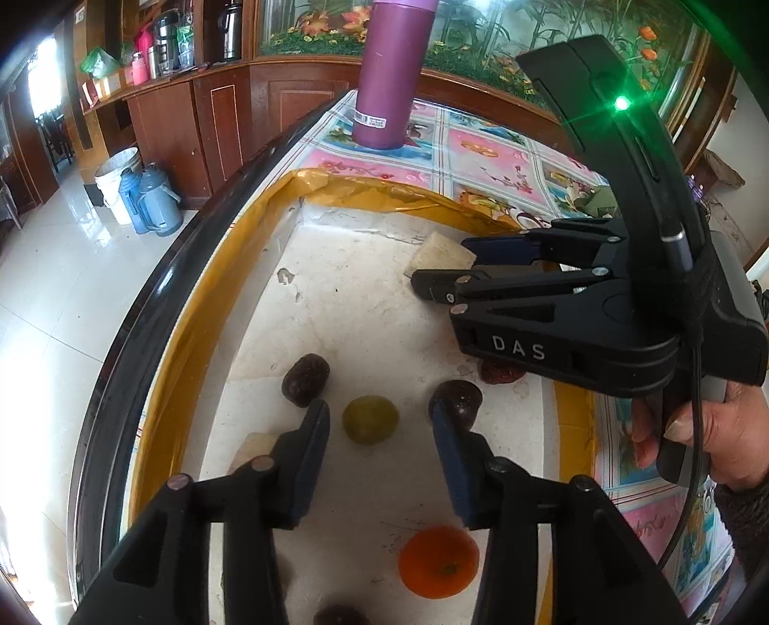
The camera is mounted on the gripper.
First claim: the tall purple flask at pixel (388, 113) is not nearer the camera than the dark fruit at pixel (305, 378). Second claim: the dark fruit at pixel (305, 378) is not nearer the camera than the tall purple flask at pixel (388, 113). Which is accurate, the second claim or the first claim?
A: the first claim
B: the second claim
A
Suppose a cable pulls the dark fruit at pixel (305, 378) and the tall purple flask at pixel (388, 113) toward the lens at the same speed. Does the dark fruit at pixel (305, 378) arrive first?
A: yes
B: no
A
